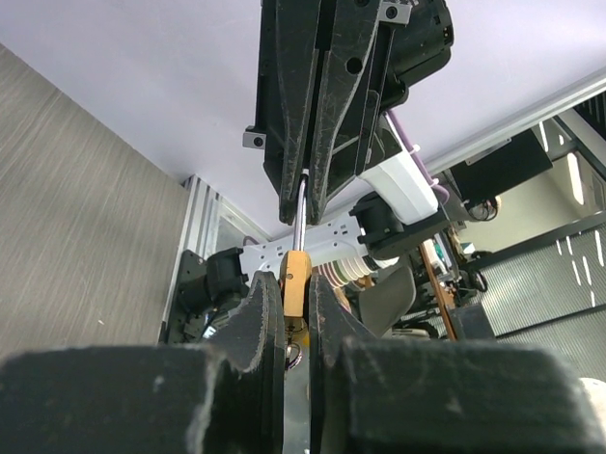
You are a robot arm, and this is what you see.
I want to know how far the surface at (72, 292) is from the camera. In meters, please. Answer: 0.508 m.
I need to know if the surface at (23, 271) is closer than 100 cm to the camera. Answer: Yes.
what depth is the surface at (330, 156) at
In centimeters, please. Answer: 17.1 cm.
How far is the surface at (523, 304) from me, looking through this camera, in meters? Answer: 3.957 m.
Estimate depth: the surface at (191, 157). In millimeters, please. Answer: 831 mm.
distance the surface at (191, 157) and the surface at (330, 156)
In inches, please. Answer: 28.3 in.
